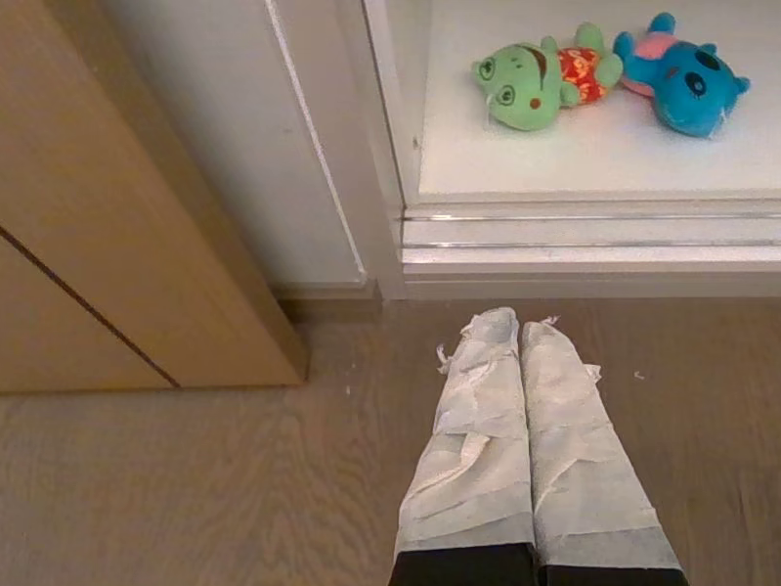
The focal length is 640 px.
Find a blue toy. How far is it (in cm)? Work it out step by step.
Pixel: (679, 74)
Edges: (641, 39), (724, 118)
Size in the image = √((724 - 641)² + (118 - 39)²) = 115 px
True size ≈ 15.0 cm
Distance = focal length × true size / size in the image = 640 × 15.0 / 115 = 83.5 cm
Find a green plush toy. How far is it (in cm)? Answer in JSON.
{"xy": [541, 79], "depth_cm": 79.1}
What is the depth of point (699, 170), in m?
0.81
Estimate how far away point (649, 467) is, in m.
0.73
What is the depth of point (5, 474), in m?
0.78
